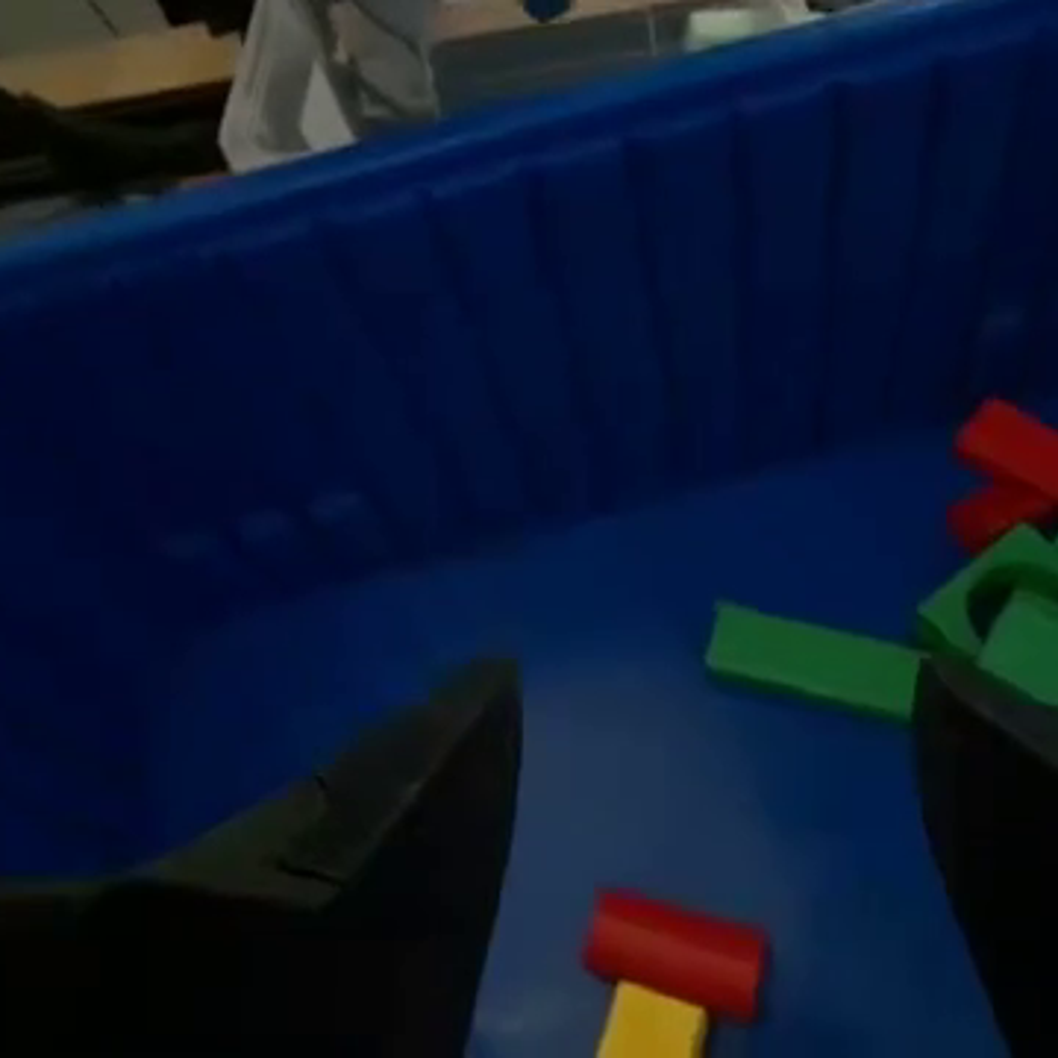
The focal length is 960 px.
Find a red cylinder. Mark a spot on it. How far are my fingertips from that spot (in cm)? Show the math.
Where the fingertips would meet: at (721, 693), depth ≈ 10.9 cm
Red cylinder: at (677, 950), depth ≈ 31.6 cm
Forward = object depth − fingertip depth = 31.6 − 10.9 = 20.7 cm
Right of the fingertips ≈ 0.5 cm
Down from the fingertips ≈ 12.1 cm
Distance = √(forward² + right² + down²) = √(20.7² + 0.5² + 12.1²) = 24.0 cm
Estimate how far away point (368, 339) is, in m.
0.333
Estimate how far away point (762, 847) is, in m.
0.357
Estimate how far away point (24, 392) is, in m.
0.314
